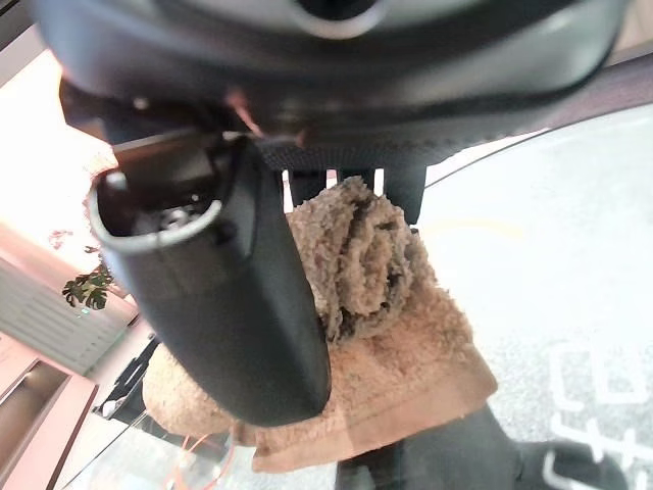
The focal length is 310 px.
1. For the spot at <217, 317> and the spot at <556, 287>, whose distance to the camera is larger? Use a full sentence.
Of the spot at <217, 317> and the spot at <556, 287>, the camera is farther from the spot at <556, 287>.
2. For this image, determine the depth of the spot at <639, 136>. Use a full sentence.
Measured from the camera, the spot at <639, 136> is 14.2 cm away.
3. At what distance from the camera does the spot at <545, 359> appear? Use a full sentence.
In this image, the depth of the spot at <545, 359> is roughly 11.7 cm.
4. Which is the more faraway one, the spot at <360, 394> or the spot at <363, 142>? Use a full sentence.
Of the spot at <360, 394> and the spot at <363, 142>, the camera is farther from the spot at <360, 394>.
5. depth from camera for the spot at <288, 407>
Use a full sentence.
The image puts the spot at <288, 407> at a depth of 7.9 cm.
